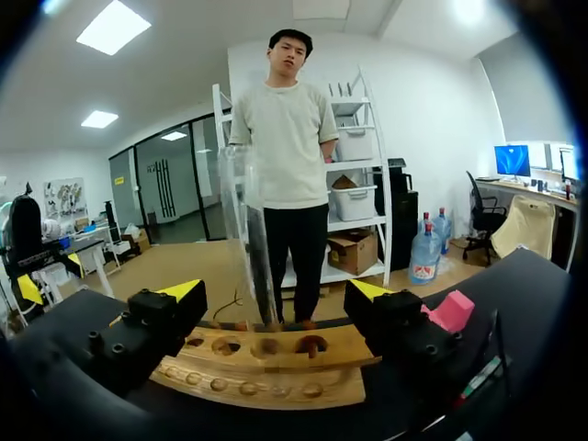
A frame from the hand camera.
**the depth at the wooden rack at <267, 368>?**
The wooden rack at <267, 368> sits about 9.0 cm away.

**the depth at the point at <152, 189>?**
The point at <152, 189> sits about 332.7 cm away.

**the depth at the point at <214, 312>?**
The point at <214, 312> sits about 135.7 cm away.

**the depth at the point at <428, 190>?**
The point at <428, 190> sits about 161.7 cm away.

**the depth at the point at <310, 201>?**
The point at <310, 201> sits about 84.6 cm away.

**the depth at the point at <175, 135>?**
The point at <175, 135> sits about 306.0 cm away.

